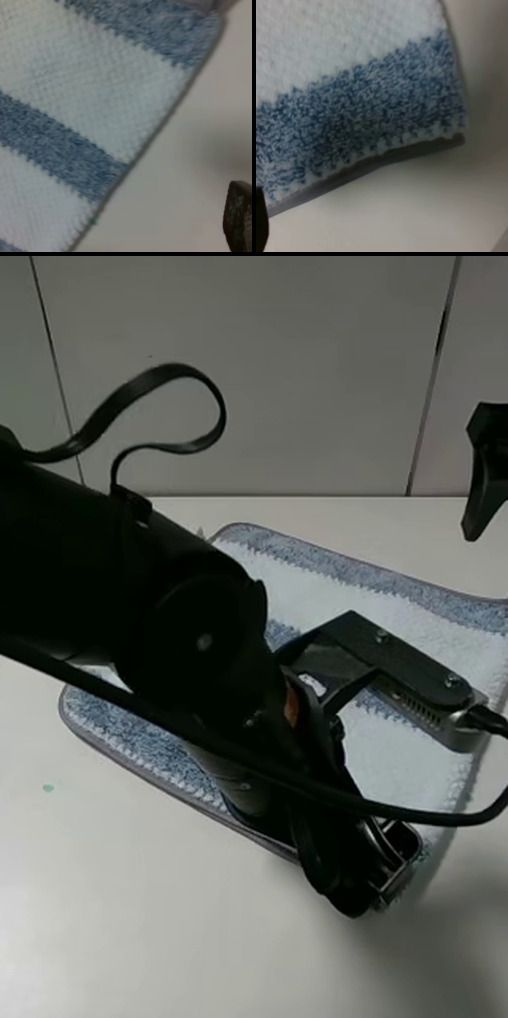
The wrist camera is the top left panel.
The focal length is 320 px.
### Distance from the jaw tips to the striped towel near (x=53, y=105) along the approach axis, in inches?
Looks like 6.4 inches.

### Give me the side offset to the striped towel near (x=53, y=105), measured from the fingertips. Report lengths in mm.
30 millimetres left, more or less.

